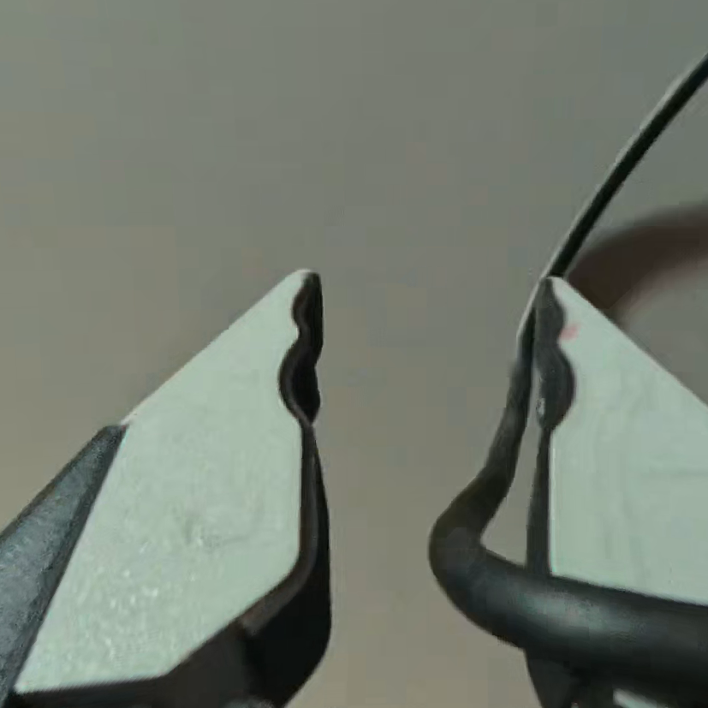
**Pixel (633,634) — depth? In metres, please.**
0.064 metres

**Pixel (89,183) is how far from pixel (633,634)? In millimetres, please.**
276 millimetres

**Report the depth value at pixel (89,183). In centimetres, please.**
28.8 centimetres

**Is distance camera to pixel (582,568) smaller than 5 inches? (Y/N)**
Y

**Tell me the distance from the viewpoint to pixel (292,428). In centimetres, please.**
9.4 centimetres

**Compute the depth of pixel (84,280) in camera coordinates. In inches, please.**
11.8 inches

